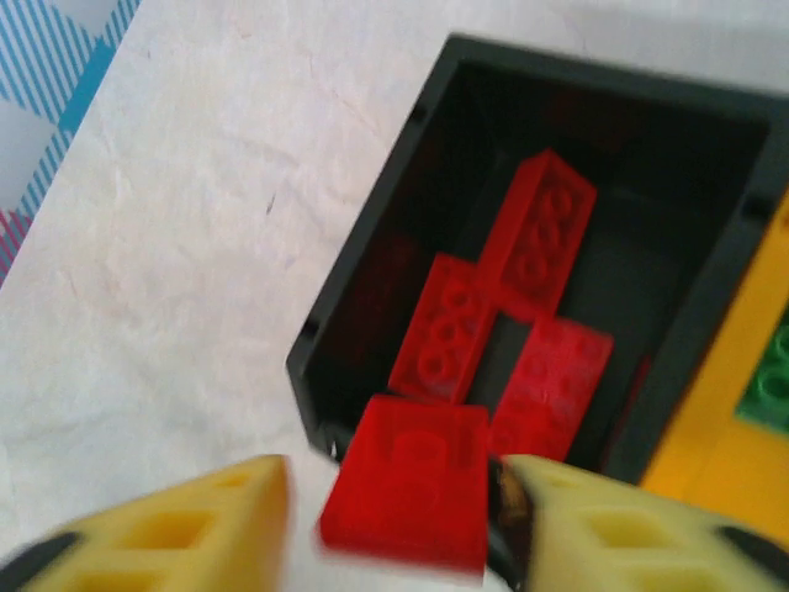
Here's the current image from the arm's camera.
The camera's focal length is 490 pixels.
- If the black bin at (367, 241) stays put, does the red brick at (413, 481) need a nudge closer to the camera or farther from the camera to meet it?
- Farther
- Which way in the image should the gripper move, vertically, to close in on the black bin at (367, 241)? Reply with up or down.
- Up
